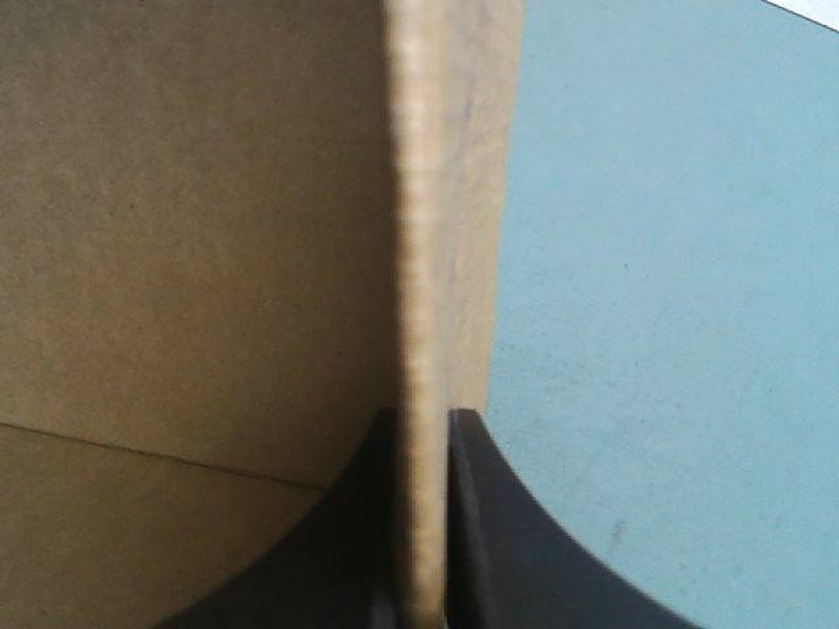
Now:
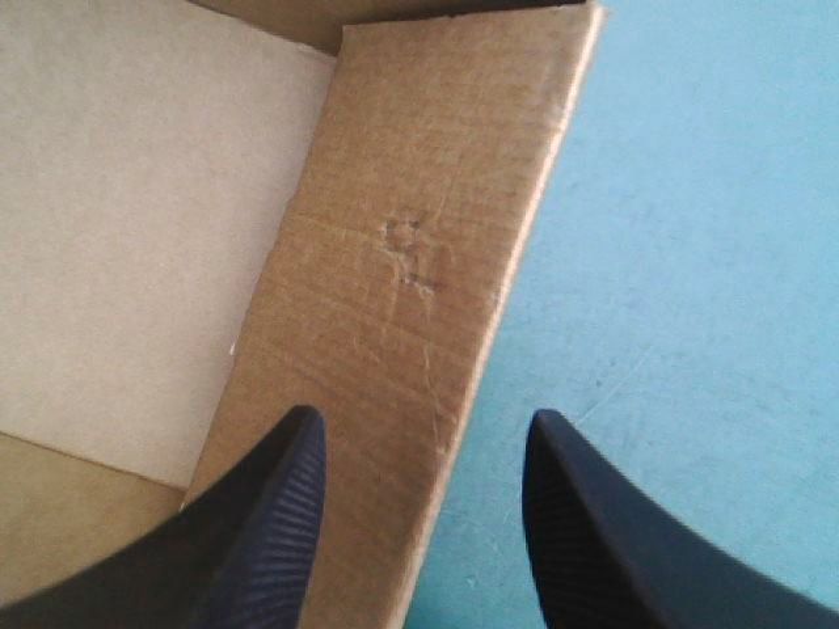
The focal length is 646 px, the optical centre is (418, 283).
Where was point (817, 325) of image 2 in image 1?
[618, 328]
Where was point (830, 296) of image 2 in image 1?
[624, 308]
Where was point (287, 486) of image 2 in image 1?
on the gripper
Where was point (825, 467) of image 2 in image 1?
[634, 428]
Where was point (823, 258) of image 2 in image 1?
[617, 283]
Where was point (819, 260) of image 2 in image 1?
[615, 284]
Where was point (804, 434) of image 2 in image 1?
[617, 404]
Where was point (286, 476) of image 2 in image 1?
on the gripper
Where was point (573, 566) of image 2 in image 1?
on the gripper
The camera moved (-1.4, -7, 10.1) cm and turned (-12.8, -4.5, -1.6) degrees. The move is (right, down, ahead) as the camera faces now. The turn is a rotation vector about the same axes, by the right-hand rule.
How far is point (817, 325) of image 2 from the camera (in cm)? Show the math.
Same point in image 1: (618, 328)
Lens distortion: small
Corrected for the turn = (618, 328) rotated by (12.8, 4.5, 1.6) degrees = (678, 189)
Shift in x = 678 − 817 = -139 px
Pixels from centre = 678 − 418 = 260 px
Depth = (focal length × move right − pixels from centre × move ahead) ÷ shift = (646 × (-1.4) − 260 × 10.1) ÷ (-139) = (-904.4 − 2626) ÷ (-139) = -3530.4 ÷ (-139) = 25.4 cm
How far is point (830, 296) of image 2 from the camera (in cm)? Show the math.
Same point in image 1: (624, 308)
Lens distortion: small
Corrected for the turn = (624, 308) rotated by (12.8, 4.5, 1.6) degrees = (687, 168)
Shift in x = 687 − 830 = -143 px
Pixels from centre = 687 − 418 = 269 px
Depth = (focal length × move right − pixels from centre × move ahead) ÷ shift = (646 × (-1.4) − 269 × 10.1) ÷ (-143) = (-904.4 − 2716.9) ÷ (-143) = -3621.3 ÷ (-143) = 25.3 cm
